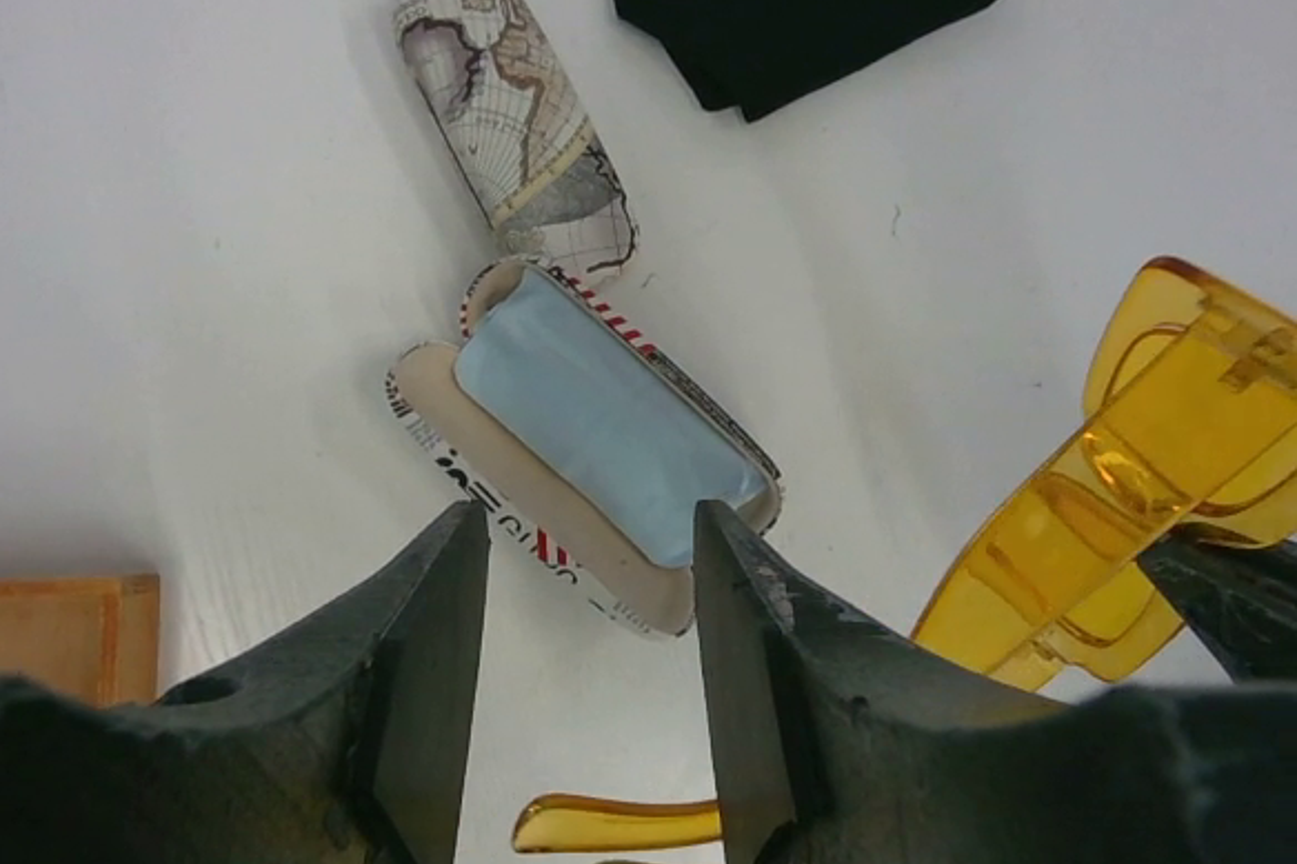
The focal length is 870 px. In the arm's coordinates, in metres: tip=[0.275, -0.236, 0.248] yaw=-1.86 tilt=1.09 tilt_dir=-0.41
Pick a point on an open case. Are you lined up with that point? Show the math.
Open case: pixel (420, 409)
Spot straight below the gripper: (478, 555)
Error right in the image ≈ -0.026 m
Error up in the image ≈ 0.053 m
Image right, in the arm's axes = (cos(yaw), sin(yaw)) = (cos(-1.86), sin(-1.86)) = (-0.285, -0.958)
Image up, in the arm's axes = (-sin(yaw), cos(yaw)) = (0.958, -0.285)
Move = error right · image right + error up · image up = -0.026 · (-0.285, -0.958) + 0.053 · (0.958, -0.285) = (0.058, 0.010) m
Target = tip + move = (0.275, -0.236) + (0.058, 0.010) = (0.333, -0.226) m
Distance to move = √(0.058² + 0.010²) = 0.059 m
Lined up (within 0.02 m)? 0.059 ≥ 0.02, so no
